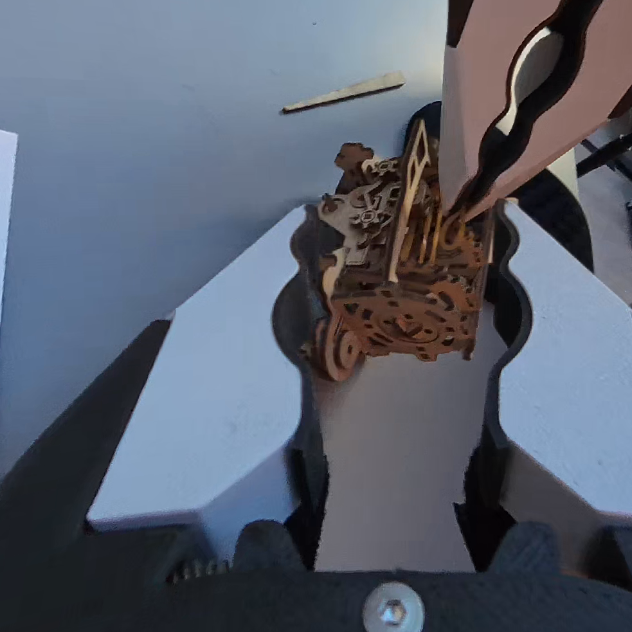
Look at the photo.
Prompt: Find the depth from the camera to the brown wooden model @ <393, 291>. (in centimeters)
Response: Somewhere near 17.8 cm.

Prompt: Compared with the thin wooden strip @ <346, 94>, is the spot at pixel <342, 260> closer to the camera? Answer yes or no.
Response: yes

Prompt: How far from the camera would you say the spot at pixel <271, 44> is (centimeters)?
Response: Looks like 26.1 cm.

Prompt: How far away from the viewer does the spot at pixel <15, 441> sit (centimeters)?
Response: Roughly 17.3 cm from the viewpoint.

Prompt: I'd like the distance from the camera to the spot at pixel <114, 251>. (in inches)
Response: Around 7.8 in.

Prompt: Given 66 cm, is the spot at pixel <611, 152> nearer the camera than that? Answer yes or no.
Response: no

